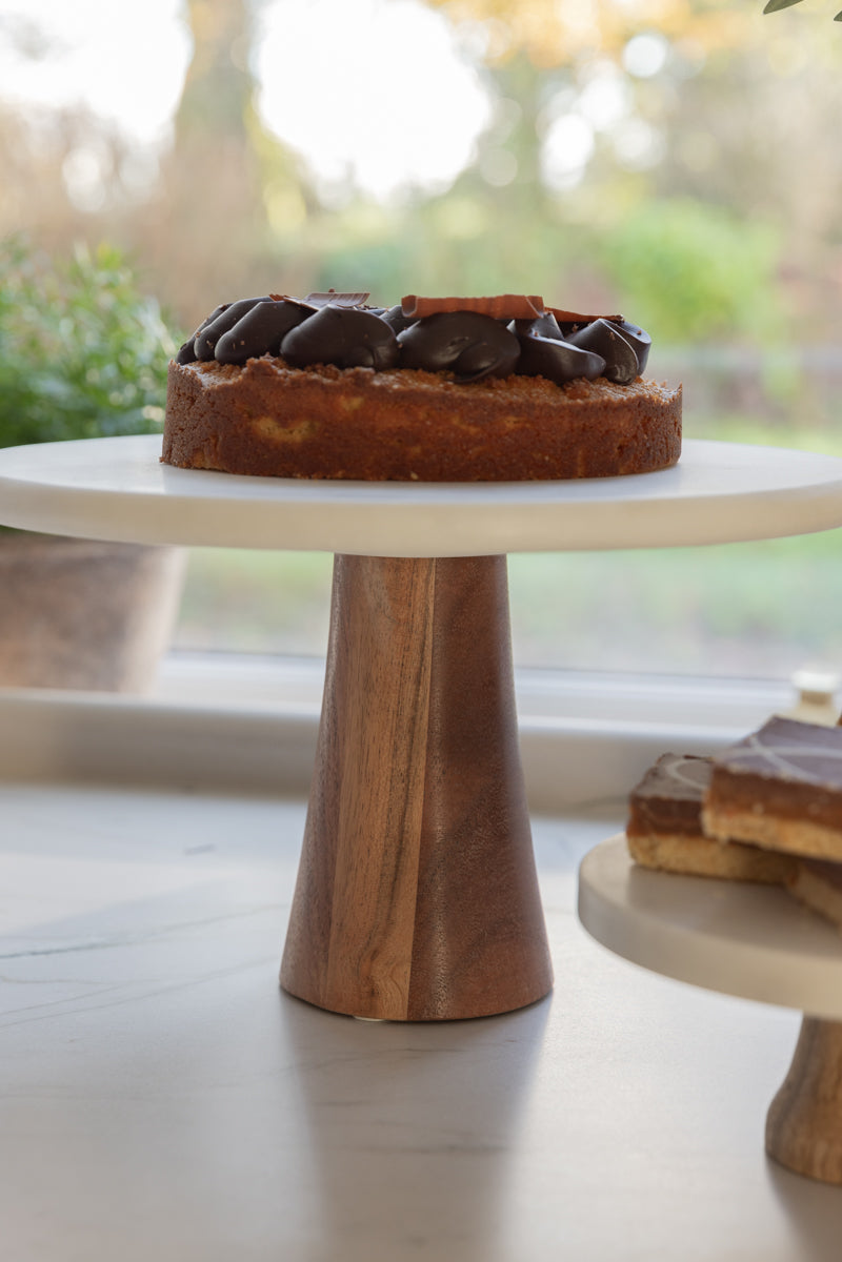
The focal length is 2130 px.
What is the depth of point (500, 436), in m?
0.783
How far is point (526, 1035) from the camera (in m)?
0.885
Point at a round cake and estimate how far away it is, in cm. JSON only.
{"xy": [416, 392], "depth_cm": 77.8}
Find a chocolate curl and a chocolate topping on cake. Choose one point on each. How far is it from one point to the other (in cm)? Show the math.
Chocolate curl: pixel (476, 305), depth ≈ 79.9 cm
Chocolate topping on cake: pixel (425, 339), depth ≈ 79.0 cm
Difference in the image plane ≈ 2.3 cm
Depth difference = 79.9 − 79.0 = 0.9 cm
Distance = √(difference in the image plane² + depth difference²) = √(2.3² + 0.9²) = 2.5 cm
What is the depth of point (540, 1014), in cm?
90.6
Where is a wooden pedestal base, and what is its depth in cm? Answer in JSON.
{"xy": [417, 806], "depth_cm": 87.1}
